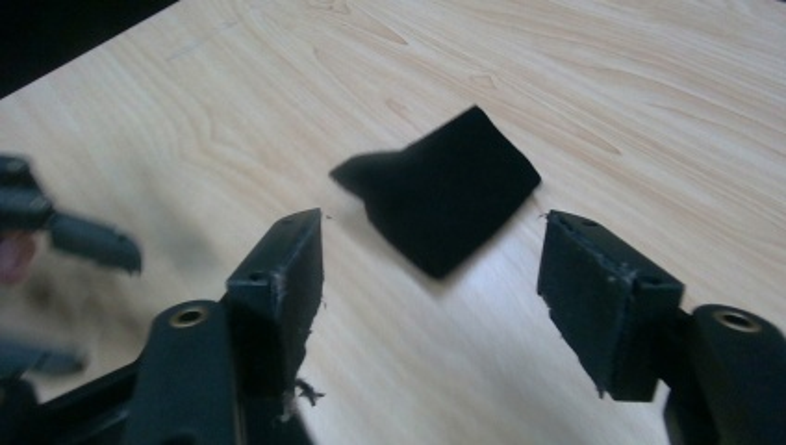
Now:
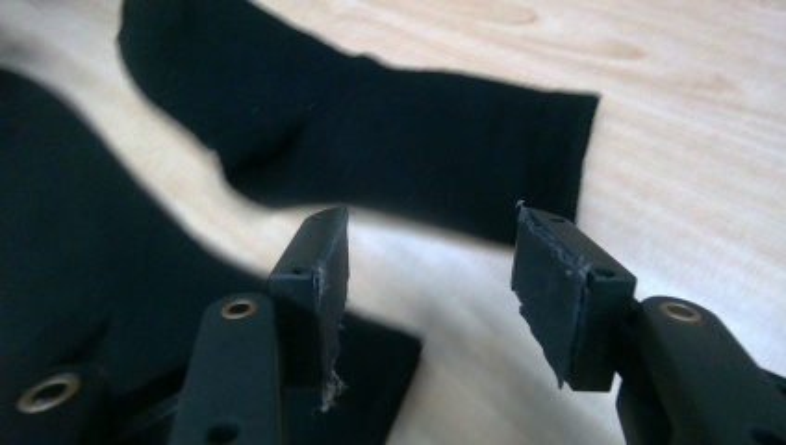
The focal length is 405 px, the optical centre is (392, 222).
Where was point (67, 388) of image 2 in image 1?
on the gripper
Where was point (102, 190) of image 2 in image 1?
out of view
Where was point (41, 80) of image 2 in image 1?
hidden
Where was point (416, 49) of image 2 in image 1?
hidden
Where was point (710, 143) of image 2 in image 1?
out of view
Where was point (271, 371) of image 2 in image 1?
on the gripper
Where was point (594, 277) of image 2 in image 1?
on the gripper
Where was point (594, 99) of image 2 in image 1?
out of view
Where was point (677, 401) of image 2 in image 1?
on the gripper
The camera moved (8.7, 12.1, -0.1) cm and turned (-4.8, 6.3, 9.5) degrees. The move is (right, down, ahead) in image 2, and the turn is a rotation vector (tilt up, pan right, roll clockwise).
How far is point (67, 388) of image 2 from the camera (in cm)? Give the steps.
Match in image 1: it moves with the camera, so can't triangulate
Depth by eye ≈ 5.4 cm
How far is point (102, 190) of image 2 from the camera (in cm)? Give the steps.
Match in image 1: out of view, so can't triangulate
Depth by eye ≈ 17.4 cm
